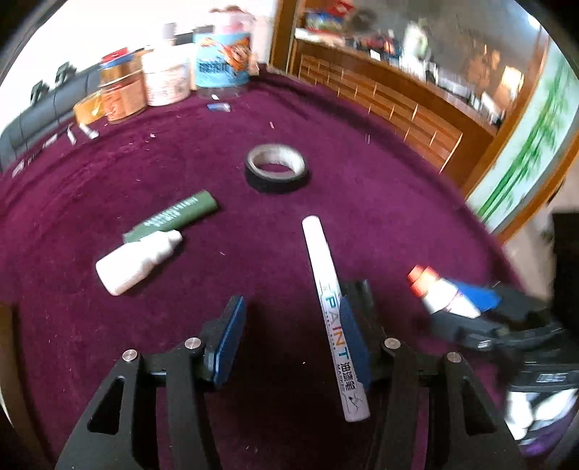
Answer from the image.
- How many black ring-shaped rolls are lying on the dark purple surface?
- One
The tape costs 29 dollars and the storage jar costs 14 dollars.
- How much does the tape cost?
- 29 dollars
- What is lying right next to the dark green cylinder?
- A short white cylinder
- Is the spot at <398, 105> located more distant from the camera compared to the small white bottle at <138, 260>? Reply YES or NO.
- YES
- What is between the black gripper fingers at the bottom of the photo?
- A long, thin white stick is between the gripper fingers.
